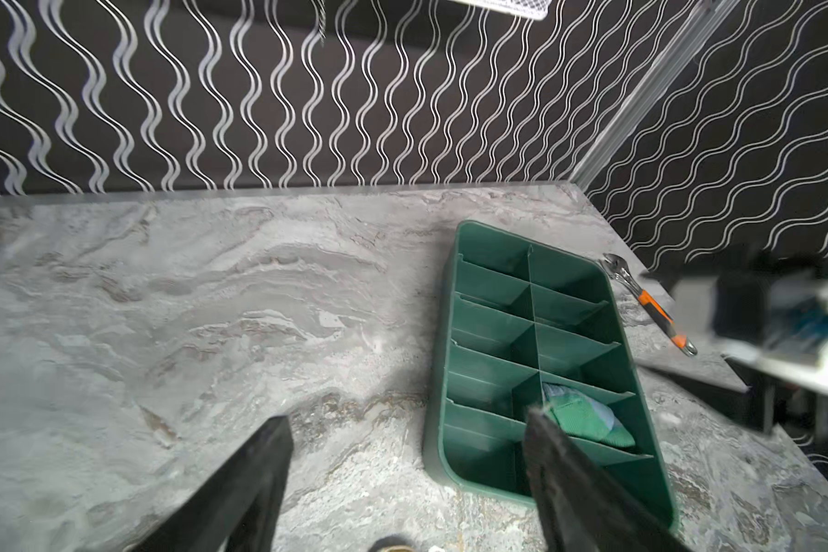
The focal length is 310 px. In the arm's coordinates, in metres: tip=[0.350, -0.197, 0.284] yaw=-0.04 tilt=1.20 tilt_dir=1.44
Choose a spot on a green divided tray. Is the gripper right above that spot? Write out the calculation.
Green divided tray: pixel (529, 328)
Where the gripper would land: (341, 518)
Gap right in the image ≈ 0.210 m
Gap up in the image ≈ 0.178 m
Image right, in the arm's axes = (cos(yaw), sin(yaw)) = (cos(-0.04), sin(-0.04)) = (0.999, -0.040)
Image up, in the arm's axes = (-sin(yaw), cos(yaw)) = (0.040, 0.999)
Move = gap right × image right + gap up × image up = 0.210 × (0.999, -0.040) + 0.178 × (0.040, 0.999) = (0.217, 0.169) m
Goal = tip + move = (0.350, -0.197) + (0.217, 0.169) = (0.567, -0.028) m
Distance to move = √(0.217² + 0.169²) = 0.275 m
Lined up (within 0.02 m)? 0.275 ≥ 0.02, so no
